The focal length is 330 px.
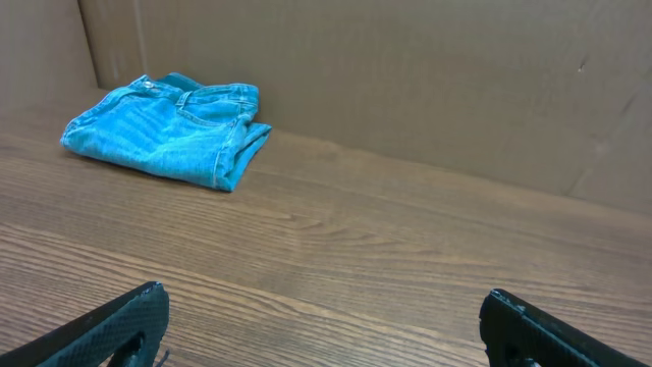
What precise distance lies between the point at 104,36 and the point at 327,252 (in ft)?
1.968

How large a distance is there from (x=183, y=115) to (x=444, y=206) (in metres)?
0.427

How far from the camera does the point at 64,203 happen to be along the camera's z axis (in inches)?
14.08

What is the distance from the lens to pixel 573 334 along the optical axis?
0.066 metres

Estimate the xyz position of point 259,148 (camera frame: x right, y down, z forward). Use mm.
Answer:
(-113, -60, 546)

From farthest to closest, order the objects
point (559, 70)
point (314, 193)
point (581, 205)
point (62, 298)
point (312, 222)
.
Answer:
point (581, 205) > point (559, 70) > point (314, 193) > point (312, 222) > point (62, 298)

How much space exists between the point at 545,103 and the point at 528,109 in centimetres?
2.6

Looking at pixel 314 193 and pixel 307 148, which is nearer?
pixel 314 193

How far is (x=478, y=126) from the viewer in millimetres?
567

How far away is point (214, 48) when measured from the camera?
58.1cm

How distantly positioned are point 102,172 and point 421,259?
1.348ft

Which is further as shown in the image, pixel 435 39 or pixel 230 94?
pixel 230 94

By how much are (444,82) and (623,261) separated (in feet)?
1.179

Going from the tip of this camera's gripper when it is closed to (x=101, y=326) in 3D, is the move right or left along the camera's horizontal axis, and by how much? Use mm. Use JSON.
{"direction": "left", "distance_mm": 46}

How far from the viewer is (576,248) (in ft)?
1.500

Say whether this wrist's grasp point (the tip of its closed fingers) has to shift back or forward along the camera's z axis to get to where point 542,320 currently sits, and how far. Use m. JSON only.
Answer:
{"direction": "back", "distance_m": 0.023}

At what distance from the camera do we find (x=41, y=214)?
1.109 ft

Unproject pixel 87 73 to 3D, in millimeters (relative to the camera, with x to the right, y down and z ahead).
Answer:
(-475, -218, 646)

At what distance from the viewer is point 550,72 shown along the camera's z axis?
0.508 metres

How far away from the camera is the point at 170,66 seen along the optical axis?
0.614 metres

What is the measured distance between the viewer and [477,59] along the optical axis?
514 millimetres

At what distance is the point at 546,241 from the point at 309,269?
0.348 metres

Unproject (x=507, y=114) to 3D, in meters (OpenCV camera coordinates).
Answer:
(0.300, -0.116, 0.548)

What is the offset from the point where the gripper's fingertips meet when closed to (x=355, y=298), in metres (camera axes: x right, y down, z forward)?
(0.027, 0.074, 0.219)

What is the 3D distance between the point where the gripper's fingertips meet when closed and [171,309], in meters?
0.228

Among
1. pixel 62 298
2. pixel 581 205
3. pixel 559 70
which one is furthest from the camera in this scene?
pixel 581 205

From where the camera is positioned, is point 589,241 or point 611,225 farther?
point 611,225
